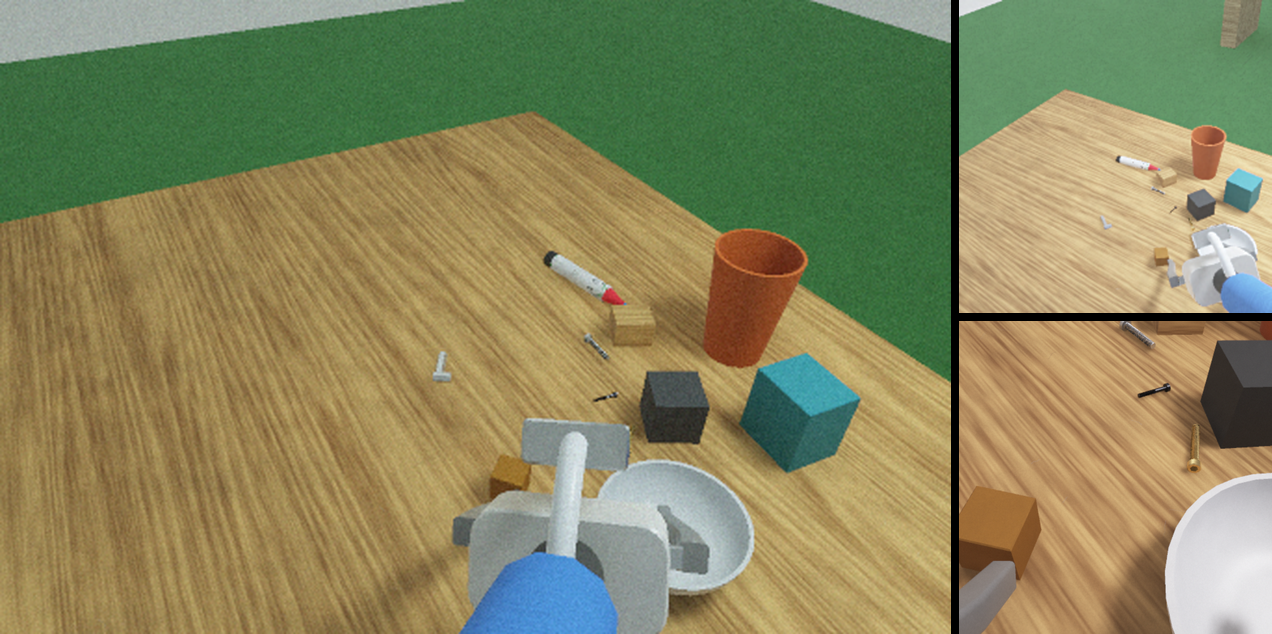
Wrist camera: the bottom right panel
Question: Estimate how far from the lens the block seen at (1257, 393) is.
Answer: ~0.190 m

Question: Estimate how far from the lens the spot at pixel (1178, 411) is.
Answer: ~0.240 m

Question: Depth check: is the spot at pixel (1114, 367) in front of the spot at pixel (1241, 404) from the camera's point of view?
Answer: No

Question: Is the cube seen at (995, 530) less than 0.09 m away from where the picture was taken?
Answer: No

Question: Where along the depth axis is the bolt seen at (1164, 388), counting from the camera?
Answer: ~0.248 m

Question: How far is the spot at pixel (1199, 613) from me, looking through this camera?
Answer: ~0.147 m

